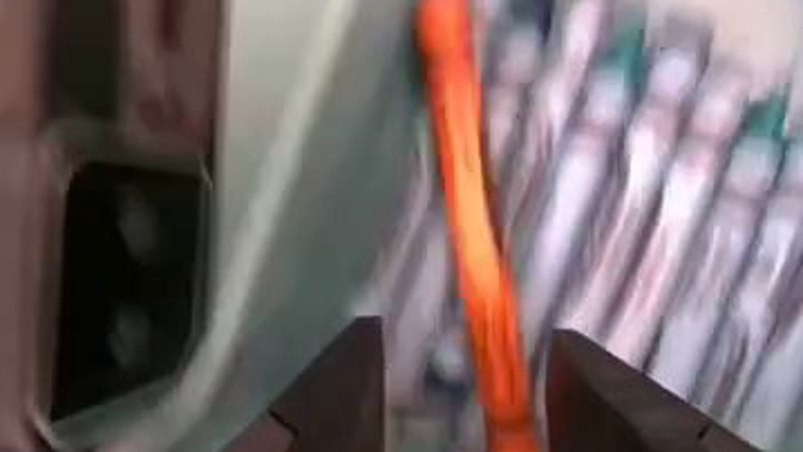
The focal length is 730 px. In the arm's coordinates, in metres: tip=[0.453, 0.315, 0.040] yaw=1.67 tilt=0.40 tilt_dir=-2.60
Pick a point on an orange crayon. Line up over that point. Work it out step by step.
Orange crayon: at (475, 330)
Where the gripper would land: (469, 352)
Offset right in the picture ≈ 0.000 m
Offset up in the picture ≈ 0.004 m
Picture right, in the arm's axes = (cos(yaw), sin(yaw)) = (cos(1.67), sin(1.67)) = (-0.099, 0.995)
Picture up, in the arm's axes = (-sin(yaw), cos(yaw)) = (-0.995, -0.099)
Move = offset right × picture right + offset up × picture up = 0.000 × (-0.099, 0.995) + 0.004 × (-0.995, -0.099) = (-0.004, 0.000) m
Target = tip + move = (0.453, 0.315) + (-0.004, 0.000) = (0.449, 0.315) m
Length of the move = √((-0.004)² + 0.000²) = 0.004 m
Lined up to begin with (within 0.02 m)? 0.004 < 0.02, so yes
